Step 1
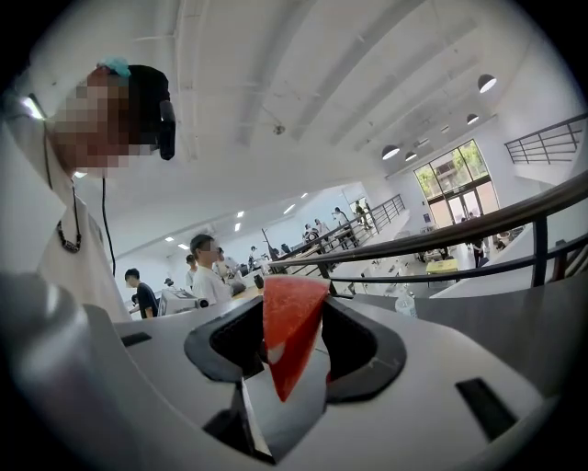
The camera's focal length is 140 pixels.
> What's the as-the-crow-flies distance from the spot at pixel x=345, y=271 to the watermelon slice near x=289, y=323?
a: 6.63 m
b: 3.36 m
b
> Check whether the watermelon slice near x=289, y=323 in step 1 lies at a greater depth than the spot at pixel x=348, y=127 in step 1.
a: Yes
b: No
b
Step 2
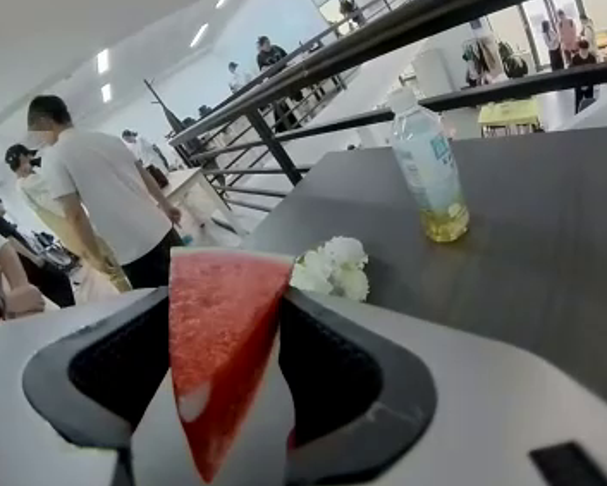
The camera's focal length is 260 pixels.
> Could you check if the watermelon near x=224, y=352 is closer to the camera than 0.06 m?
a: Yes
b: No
b
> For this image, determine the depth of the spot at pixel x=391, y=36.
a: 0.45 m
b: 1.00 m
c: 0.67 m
a
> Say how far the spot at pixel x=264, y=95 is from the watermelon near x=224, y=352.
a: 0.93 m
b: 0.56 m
a
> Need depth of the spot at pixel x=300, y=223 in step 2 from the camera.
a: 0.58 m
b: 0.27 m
a
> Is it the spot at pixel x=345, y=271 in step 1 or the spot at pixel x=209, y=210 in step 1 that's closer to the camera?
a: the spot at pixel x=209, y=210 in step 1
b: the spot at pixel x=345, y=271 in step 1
a
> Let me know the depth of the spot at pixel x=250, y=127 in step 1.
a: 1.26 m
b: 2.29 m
b
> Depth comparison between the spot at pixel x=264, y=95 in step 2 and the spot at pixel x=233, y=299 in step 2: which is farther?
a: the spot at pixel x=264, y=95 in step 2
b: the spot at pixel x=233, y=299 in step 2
a
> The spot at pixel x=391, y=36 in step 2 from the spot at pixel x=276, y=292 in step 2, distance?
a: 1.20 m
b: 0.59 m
b
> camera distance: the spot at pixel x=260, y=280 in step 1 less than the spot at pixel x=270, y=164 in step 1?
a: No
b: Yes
b
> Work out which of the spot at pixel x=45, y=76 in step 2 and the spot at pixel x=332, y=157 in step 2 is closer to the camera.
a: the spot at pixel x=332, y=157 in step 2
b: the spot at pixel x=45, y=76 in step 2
a
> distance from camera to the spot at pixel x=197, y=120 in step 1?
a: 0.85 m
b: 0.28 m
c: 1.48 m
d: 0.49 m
c
